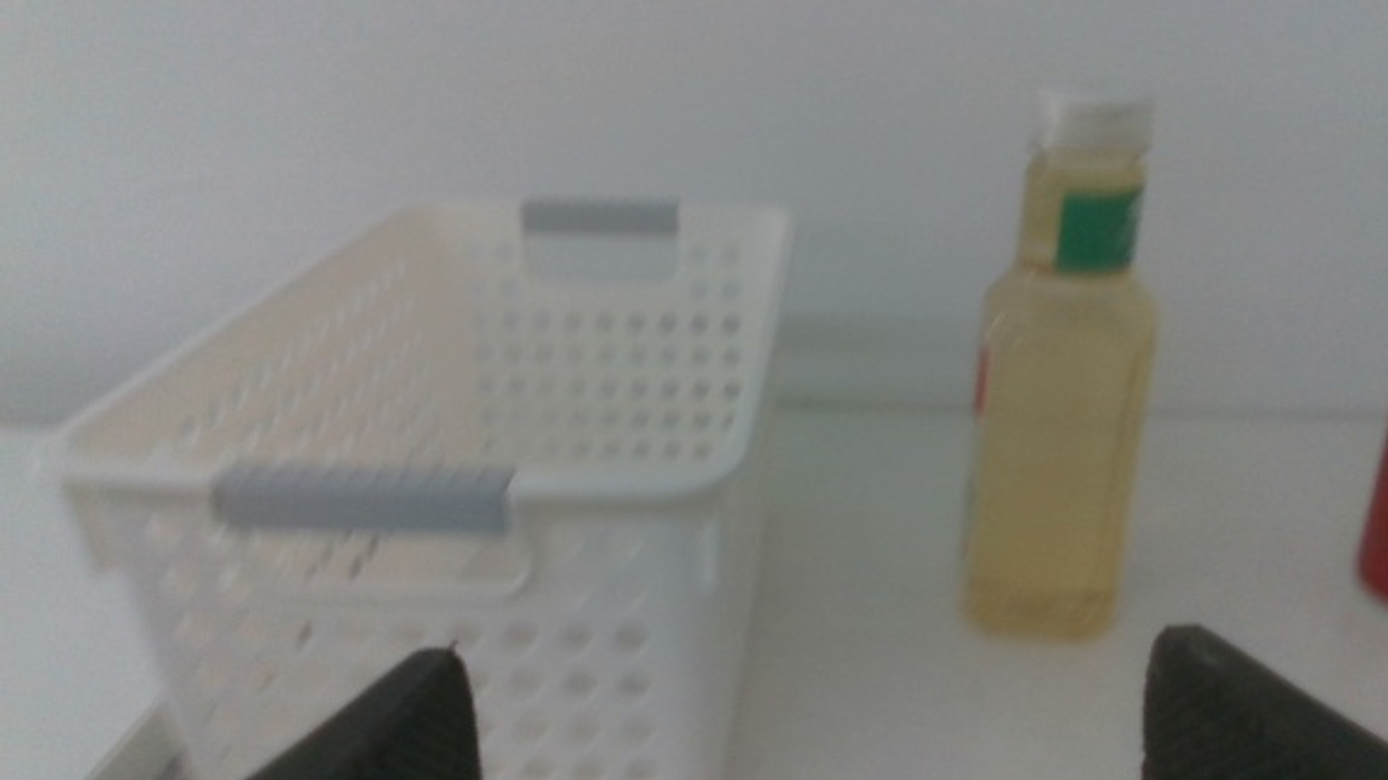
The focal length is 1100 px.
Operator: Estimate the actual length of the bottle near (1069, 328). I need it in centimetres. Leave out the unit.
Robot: 21.1
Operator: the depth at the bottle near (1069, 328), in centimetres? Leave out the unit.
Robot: 38.2
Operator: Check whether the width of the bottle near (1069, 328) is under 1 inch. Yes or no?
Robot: no
